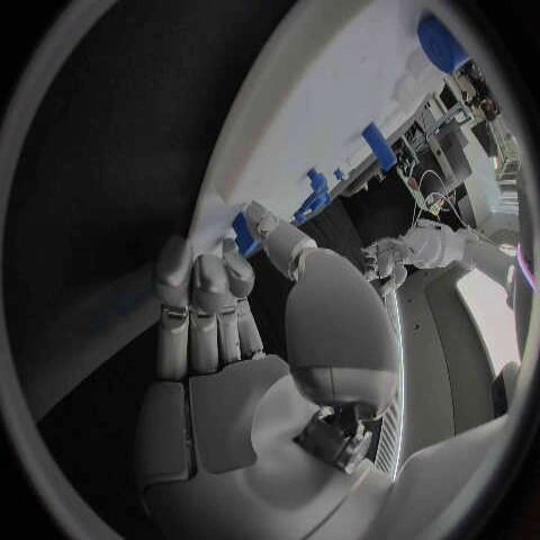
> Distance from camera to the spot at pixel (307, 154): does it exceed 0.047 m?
Yes
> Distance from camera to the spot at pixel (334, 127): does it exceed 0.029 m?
Yes
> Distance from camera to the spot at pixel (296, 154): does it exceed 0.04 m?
Yes
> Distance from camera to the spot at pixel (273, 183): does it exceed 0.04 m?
Yes
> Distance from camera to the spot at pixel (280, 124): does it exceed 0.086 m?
No
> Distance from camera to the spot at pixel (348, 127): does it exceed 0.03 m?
Yes
